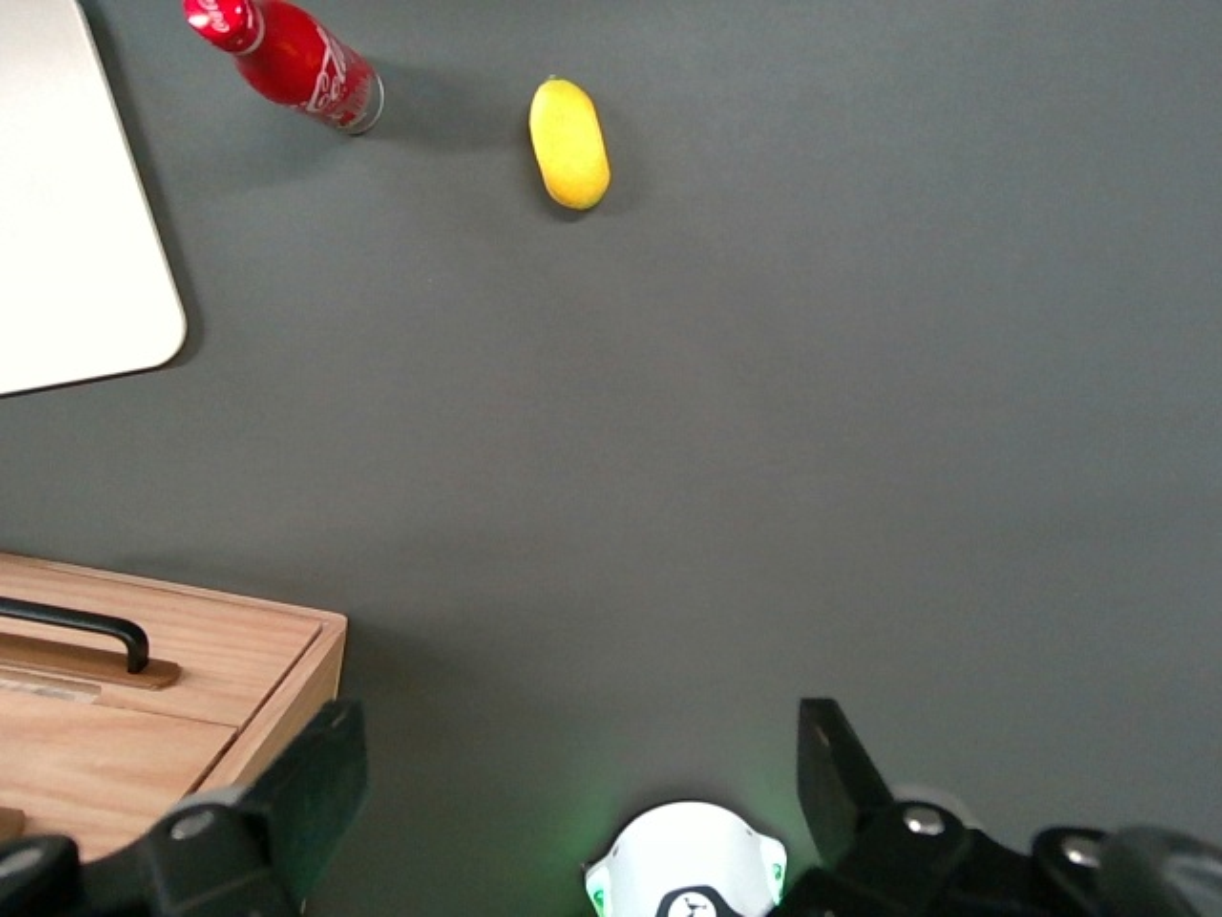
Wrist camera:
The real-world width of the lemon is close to 4.9 centimeters.
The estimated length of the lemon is 8.7 centimeters.
